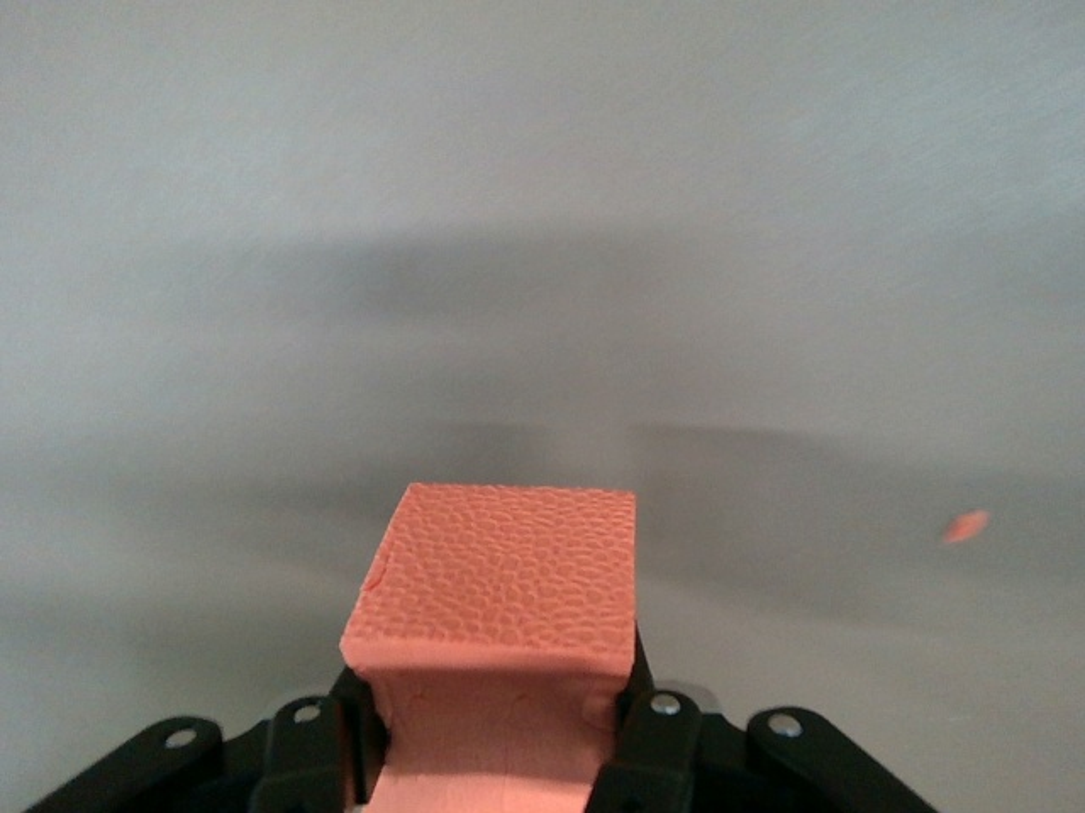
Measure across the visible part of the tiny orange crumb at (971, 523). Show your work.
Actual size ≈ 1.8 cm
Edges: (941, 536), (989, 516)
Size in pixels = √((989 - 941)² + (536 - 516)²) = 52 px
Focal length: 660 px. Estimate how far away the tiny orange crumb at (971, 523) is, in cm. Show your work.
Depth = focal length × actual size / size in pixels = 660 × 1.8 / 52 = 22.8 cm
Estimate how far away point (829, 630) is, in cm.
26.3
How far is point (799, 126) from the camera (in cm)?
21.5
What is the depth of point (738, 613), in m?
0.270
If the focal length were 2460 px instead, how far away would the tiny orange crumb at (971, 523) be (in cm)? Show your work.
Depth = focal length × actual size / size in pixels = 2460 × 1.8 / 52 = 85.2 cm
